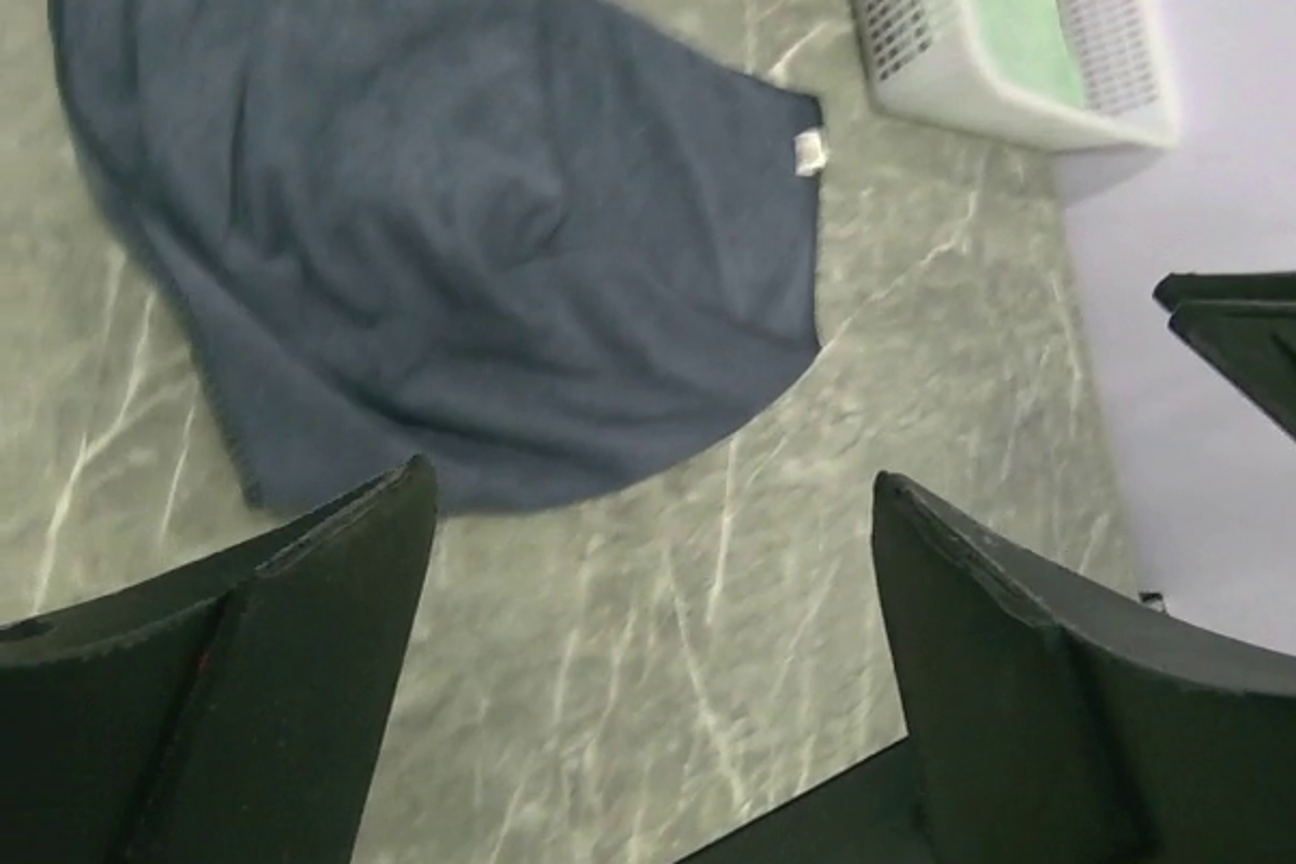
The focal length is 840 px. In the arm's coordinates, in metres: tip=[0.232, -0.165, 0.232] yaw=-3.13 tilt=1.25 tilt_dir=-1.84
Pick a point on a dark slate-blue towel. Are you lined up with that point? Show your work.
Dark slate-blue towel: pixel (456, 218)
Where the gripper would land, going straight down: (287, 549)
Error right in the picture ≈ 0.052 m
Error up in the picture ≈ 0.152 m
Picture right, in the arm's axes = (cos(yaw), sin(yaw)) = (cos(-3.13), sin(-3.13)) = (-1.000, -0.012)
Picture up, in the arm's axes = (-sin(yaw), cos(yaw)) = (0.012, -1.000)
Move = error right · picture right + error up · picture up = 0.052 · (-1.000, -0.012) + 0.152 · (0.012, -1.000) = (-0.050, -0.153) m
New position = tip + move = (0.232, -0.165) + (-0.050, -0.153) = (0.182, -0.318) m
Distance to move = √((-0.050)² + (-0.153)²) = 0.161 m
Lined up (within 0.02 m)? 0.161 ≥ 0.02, so no
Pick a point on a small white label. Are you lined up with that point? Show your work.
Small white label: pixel (809, 145)
Where the gripper would land, going straight down: (287, 549)
Error right in the picture ≈ 0.281 m
Error up in the picture ≈ 0.279 m
Picture right, in the arm's axes = (cos(yaw), sin(yaw)) = (cos(-3.13), sin(-3.13)) = (-1.000, -0.012)
Picture up, in the arm's axes = (-sin(yaw), cos(yaw)) = (0.012, -1.000)
Move = error right · picture right + error up · picture up = 0.281 · (-1.000, -0.012) + 0.279 · (0.012, -1.000) = (-0.278, -0.282) m
New position = tip + move = (0.232, -0.165) + (-0.278, -0.282) = (-0.046, -0.447) m
Distance to move = √((-0.278)² + (-0.282)²) = 0.396 m
Lined up (within 0.02 m)? 0.396 ≥ 0.02, so no
